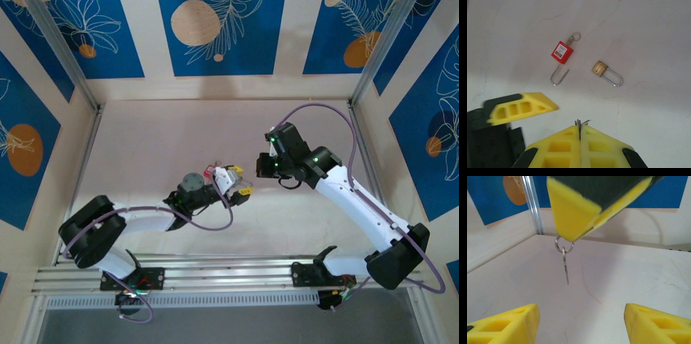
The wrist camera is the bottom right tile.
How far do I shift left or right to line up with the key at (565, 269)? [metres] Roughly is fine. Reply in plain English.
The lateral move that lines the hand up with the key at (565, 269) is 0.05 metres to the left.
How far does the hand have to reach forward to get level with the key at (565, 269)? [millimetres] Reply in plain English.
The approach depth from the fingertips to the key at (565, 269) is about 318 millimetres.
